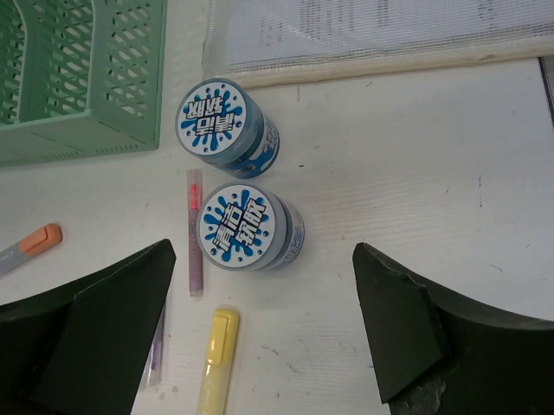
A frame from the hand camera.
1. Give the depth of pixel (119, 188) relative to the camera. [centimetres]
36.3
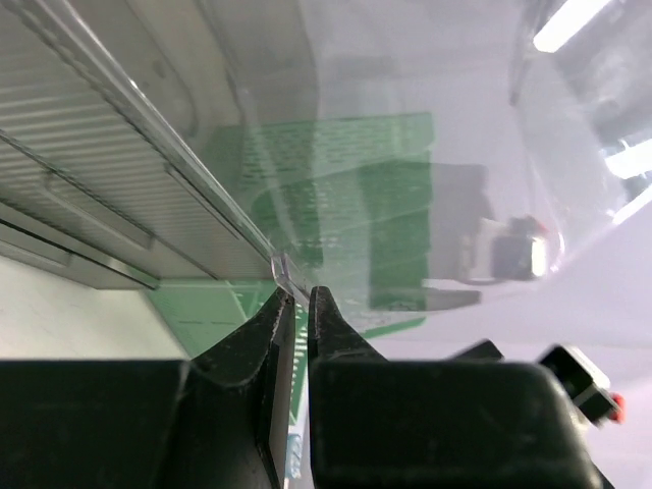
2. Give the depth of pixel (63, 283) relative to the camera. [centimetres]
28.5
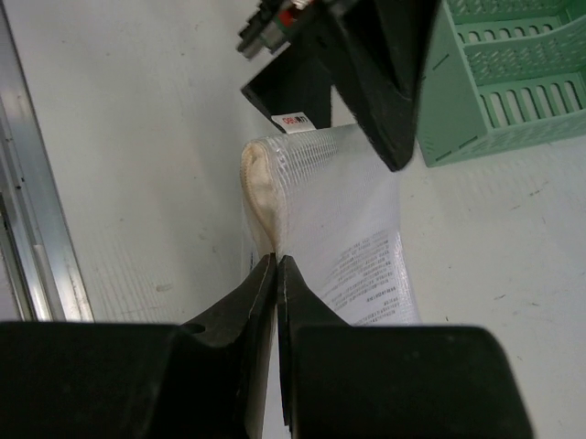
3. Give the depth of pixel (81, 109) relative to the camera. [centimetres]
30.9
